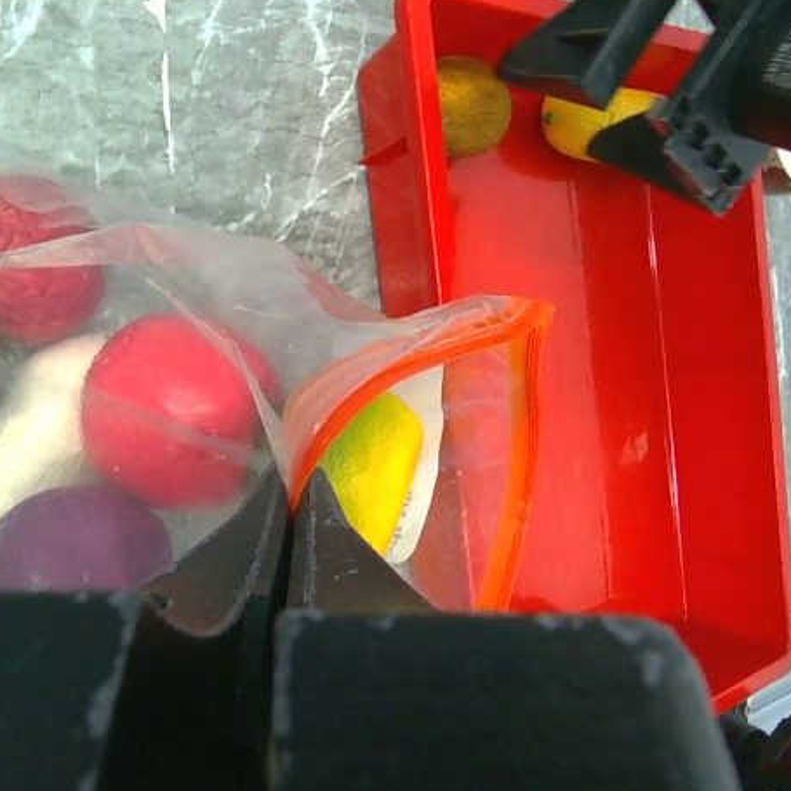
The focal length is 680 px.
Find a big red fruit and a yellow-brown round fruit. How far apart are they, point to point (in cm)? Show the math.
Big red fruit: at (169, 412), depth ≈ 23.6 cm
Yellow-brown round fruit: at (475, 99), depth ≈ 37.5 cm
Offset across the image ≈ 21.9 cm
Depth offset = 37.5 - 23.6 = 13.9 cm
Total distance = √(offset across the image² + depth offset²) = √(21.9² + 13.9²) = 25.9 cm
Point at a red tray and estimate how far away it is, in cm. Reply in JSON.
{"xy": [661, 520], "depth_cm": 52.1}
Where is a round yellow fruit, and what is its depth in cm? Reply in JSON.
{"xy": [571, 126], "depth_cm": 43.3}
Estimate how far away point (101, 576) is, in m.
0.217
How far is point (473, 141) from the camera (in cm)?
38.6
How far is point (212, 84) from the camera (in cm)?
35.1
